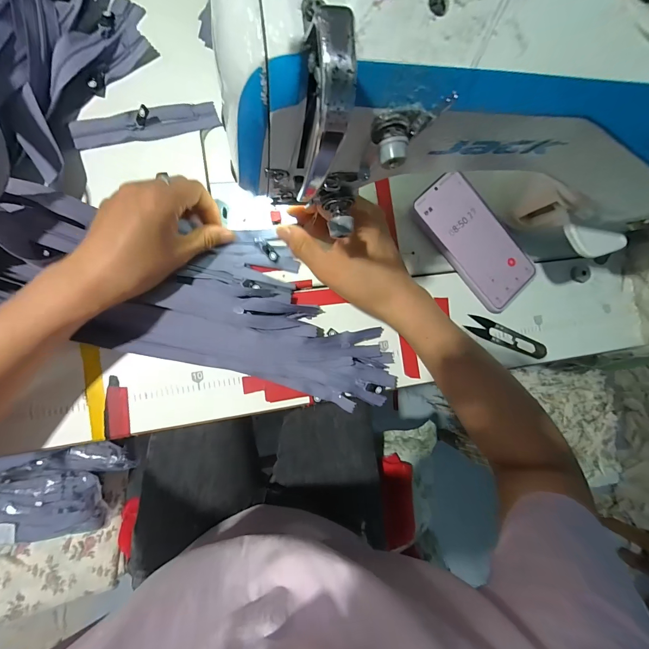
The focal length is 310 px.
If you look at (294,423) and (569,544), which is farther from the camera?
(294,423)

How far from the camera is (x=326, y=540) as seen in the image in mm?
412

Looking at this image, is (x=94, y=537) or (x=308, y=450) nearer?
(x=308, y=450)

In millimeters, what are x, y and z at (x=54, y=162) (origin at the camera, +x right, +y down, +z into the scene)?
(-244, -146, 275)

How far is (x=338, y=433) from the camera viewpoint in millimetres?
484

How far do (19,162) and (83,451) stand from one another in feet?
1.482

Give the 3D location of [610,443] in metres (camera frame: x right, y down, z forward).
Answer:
(0.673, 0.281, 0.753)

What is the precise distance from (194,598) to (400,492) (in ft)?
1.417

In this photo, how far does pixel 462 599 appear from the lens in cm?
23.0

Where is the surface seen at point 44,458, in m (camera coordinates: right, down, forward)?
(-0.458, 0.218, 0.503)

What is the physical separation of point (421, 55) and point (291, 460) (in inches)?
20.29

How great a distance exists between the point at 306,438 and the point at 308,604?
26.1 centimetres

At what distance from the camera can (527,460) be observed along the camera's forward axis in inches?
11.20

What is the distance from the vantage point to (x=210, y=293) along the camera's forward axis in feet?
0.954

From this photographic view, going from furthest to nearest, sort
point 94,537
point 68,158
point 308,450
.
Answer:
point 94,537, point 308,450, point 68,158

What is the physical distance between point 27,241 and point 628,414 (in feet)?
6.630

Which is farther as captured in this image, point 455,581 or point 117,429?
point 117,429

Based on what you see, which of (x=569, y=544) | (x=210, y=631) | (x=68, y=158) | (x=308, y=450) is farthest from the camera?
(x=308, y=450)

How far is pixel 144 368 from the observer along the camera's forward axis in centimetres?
30.5

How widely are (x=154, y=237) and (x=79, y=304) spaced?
74mm

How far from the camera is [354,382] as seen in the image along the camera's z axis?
0.312 metres

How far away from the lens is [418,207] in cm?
34.1

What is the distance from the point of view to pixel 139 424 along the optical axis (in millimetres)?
300
